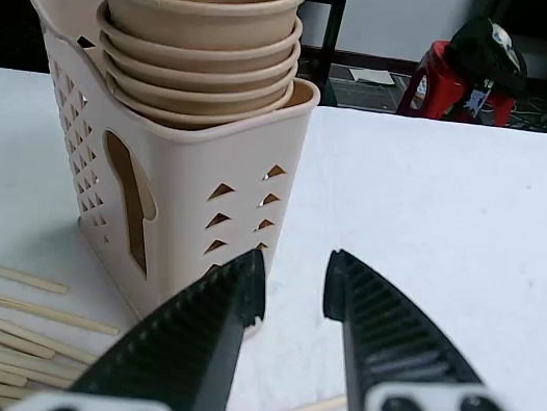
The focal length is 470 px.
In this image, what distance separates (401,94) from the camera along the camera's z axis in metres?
1.809

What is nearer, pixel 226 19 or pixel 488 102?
pixel 226 19

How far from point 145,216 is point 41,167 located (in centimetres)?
19.4

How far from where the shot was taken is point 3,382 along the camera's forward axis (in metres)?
0.247

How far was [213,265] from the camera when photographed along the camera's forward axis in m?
0.219

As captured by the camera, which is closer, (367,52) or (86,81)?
(86,81)

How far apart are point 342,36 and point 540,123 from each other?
0.810 m

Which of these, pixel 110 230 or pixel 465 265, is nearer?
pixel 110 230

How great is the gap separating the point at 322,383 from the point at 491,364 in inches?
4.25

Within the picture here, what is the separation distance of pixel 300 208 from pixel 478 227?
14.5 cm

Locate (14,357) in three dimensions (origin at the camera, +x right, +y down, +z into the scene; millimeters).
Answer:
(-136, 80, 256)

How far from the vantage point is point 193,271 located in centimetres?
21.3

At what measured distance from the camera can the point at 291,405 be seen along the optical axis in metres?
0.258

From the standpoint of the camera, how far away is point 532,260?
361mm

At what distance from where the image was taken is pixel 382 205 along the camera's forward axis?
38.4 centimetres

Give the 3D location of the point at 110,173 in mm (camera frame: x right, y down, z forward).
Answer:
(-73, -15, 214)

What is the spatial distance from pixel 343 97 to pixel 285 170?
160.7cm

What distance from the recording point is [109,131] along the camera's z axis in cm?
19.9

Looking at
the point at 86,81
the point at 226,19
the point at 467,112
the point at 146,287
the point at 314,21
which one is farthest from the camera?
the point at 314,21

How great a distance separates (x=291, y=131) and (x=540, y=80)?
2013 millimetres

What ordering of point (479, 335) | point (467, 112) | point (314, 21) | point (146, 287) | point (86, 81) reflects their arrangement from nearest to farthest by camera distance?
point (86, 81)
point (146, 287)
point (479, 335)
point (467, 112)
point (314, 21)

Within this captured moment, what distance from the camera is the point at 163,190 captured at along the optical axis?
7.15 inches

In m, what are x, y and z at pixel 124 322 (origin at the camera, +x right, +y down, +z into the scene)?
(-0.086, 0.067, 0.277)
